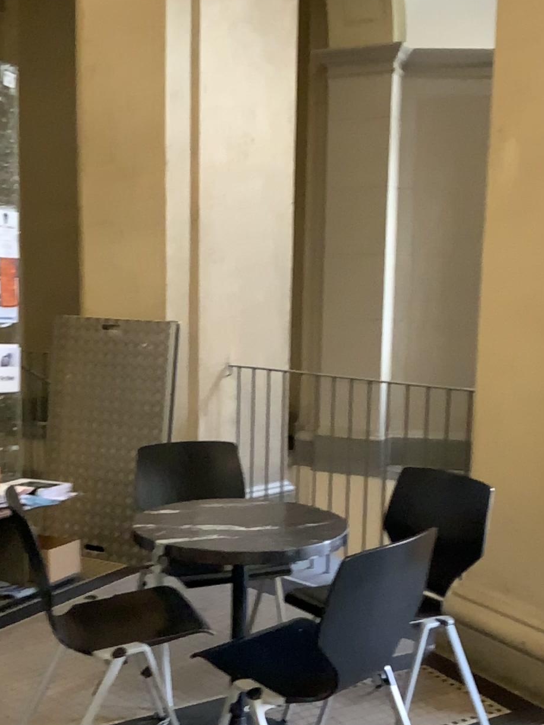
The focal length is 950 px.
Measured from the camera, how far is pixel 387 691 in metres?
2.54

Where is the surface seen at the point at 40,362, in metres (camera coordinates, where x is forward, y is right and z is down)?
(4.90, -1.17, 0.00)

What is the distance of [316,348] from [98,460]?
1.26 m

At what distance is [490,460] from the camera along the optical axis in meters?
3.54

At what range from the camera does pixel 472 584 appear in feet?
11.7

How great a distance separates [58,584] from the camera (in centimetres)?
432

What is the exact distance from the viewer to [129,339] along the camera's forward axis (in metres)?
4.86

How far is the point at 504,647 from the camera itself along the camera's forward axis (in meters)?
3.37

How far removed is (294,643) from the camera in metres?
2.48

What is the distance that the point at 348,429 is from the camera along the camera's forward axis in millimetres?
4608

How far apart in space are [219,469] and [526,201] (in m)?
1.50

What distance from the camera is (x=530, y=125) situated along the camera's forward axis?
3373 mm

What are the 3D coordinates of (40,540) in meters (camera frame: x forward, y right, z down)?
(4.44, -1.08, 0.83)

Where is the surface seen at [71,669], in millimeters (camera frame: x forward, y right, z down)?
(3468, -737, 1130)

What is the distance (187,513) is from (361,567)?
95 cm
